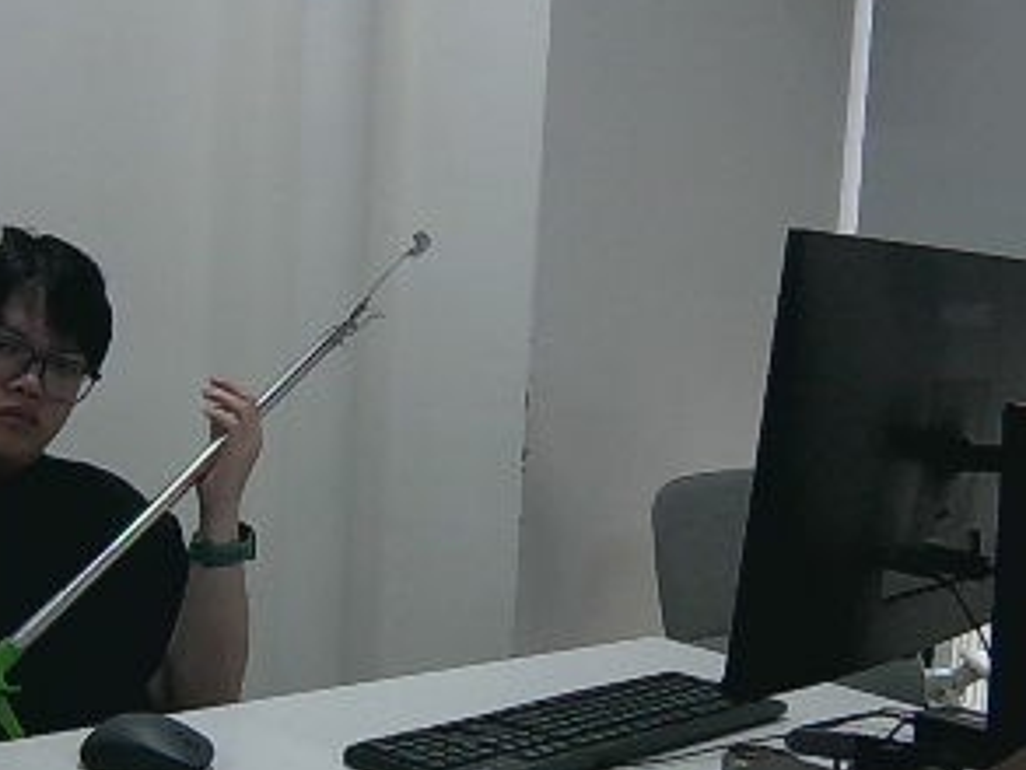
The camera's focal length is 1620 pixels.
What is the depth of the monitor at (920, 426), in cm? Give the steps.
True size ≈ 31.9 cm
Opposite edges: (888, 660), (946, 248)
Apparent size = √((946 - 888)² + (660 - 248)²) = 416 px
Distance from the camera = focal length · true size / apparent size = 1620 · 31.9 / 416 = 124.2 cm
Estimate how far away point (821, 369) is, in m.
1.092
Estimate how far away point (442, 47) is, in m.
2.640
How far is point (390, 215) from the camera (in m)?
2.715
